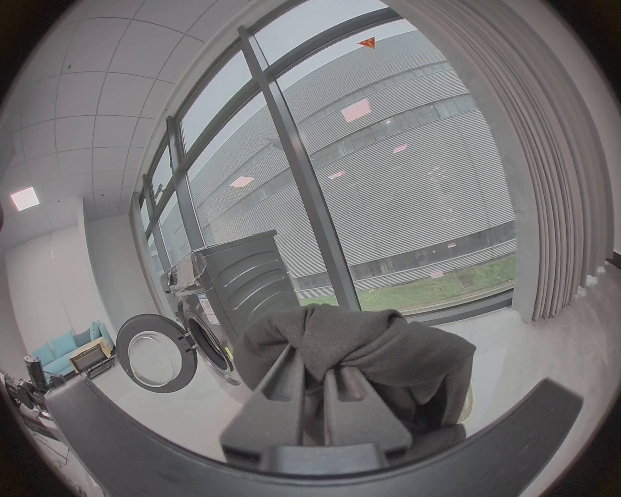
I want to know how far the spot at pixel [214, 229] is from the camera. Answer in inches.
Around 63.2 in
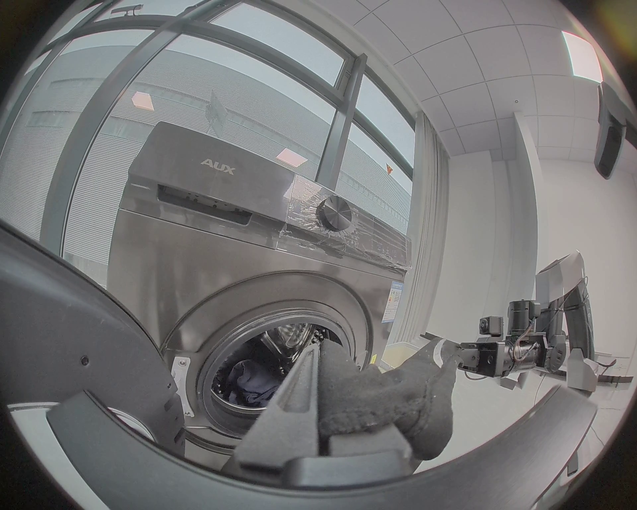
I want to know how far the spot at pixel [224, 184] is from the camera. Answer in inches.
Around 7.4 in
